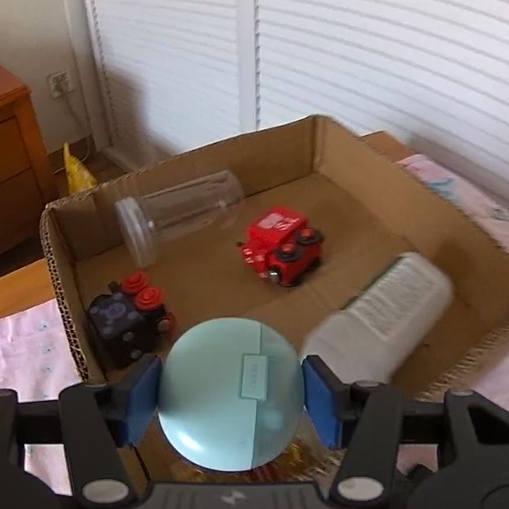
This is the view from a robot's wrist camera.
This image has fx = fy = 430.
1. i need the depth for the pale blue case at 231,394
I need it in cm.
Around 12.8 cm.
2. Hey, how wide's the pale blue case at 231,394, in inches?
I'd say 1.8 in.
